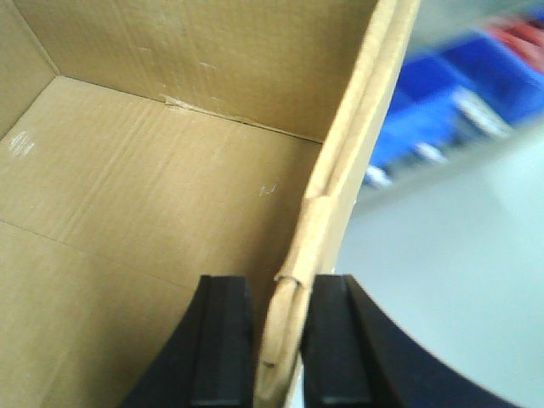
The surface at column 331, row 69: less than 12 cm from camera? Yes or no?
no
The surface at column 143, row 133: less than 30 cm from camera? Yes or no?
no
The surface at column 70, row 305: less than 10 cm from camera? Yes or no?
no
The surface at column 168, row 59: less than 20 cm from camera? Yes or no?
no
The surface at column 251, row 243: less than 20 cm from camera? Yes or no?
no
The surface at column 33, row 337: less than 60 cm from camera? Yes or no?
yes
